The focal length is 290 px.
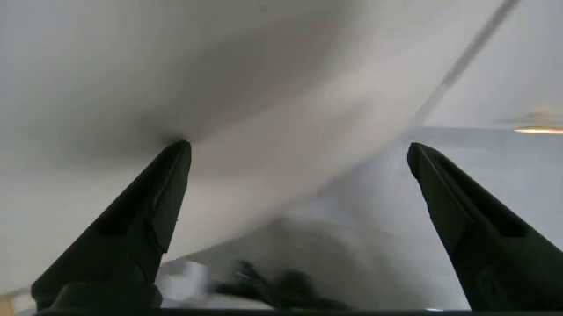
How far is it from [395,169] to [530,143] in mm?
264

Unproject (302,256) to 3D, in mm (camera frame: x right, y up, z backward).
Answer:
(50, -237, -678)

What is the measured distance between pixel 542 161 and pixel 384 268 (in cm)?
38.1

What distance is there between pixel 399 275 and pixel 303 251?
0.699 ft

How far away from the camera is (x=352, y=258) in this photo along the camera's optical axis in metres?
0.645

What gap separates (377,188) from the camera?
648 millimetres

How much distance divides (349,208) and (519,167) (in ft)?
1.147

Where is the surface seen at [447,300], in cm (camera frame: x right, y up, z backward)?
(33.7, -29.3, -57.8)

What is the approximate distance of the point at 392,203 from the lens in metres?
0.635

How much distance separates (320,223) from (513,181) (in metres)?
0.404

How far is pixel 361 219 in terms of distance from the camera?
25.58 inches

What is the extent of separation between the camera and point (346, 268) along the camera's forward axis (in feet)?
2.123

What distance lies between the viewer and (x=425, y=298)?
0.590 m

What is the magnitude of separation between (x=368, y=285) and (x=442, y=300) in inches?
5.77

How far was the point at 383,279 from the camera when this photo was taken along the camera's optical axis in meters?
0.618

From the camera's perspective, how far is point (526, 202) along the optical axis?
1.858 ft

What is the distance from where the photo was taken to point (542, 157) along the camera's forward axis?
1.875 feet

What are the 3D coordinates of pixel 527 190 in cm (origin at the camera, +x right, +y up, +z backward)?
(49.0, -6.7, -56.8)
